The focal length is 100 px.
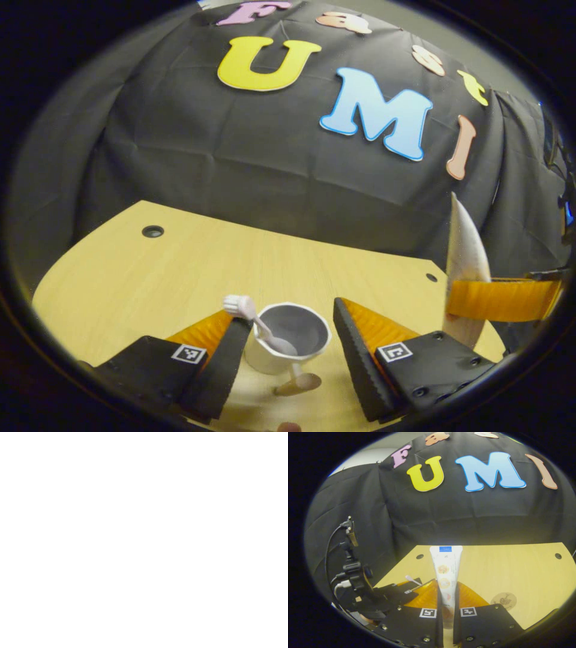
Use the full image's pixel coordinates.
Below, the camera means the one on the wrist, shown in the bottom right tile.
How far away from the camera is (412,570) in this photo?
52.3cm

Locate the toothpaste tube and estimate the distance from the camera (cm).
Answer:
(446, 566), 10.4 cm

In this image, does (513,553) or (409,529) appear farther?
(409,529)

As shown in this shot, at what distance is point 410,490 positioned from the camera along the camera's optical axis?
0.724 meters

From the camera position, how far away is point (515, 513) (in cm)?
36.0

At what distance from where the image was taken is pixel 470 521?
57.3 centimetres

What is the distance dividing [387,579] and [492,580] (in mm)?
556

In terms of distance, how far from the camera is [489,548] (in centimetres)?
48.3

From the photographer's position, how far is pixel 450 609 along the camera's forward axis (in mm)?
111

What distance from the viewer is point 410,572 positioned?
50.0 cm

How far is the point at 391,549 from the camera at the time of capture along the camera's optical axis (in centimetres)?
97.5

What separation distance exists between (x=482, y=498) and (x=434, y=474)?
0.397 m

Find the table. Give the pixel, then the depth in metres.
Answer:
(519,566), 0.272 metres

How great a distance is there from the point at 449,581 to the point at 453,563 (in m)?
0.028

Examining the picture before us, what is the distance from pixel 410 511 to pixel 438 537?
1.193 ft

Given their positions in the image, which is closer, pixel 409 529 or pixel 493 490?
pixel 493 490

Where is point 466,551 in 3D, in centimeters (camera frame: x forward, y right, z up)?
(54.0, 20.1, -7.5)

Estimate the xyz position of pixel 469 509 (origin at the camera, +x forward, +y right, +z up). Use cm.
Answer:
(54.4, 22.8, 21.7)

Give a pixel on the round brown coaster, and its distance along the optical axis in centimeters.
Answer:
(503, 600), 18.3 centimeters

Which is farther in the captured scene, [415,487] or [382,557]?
[382,557]
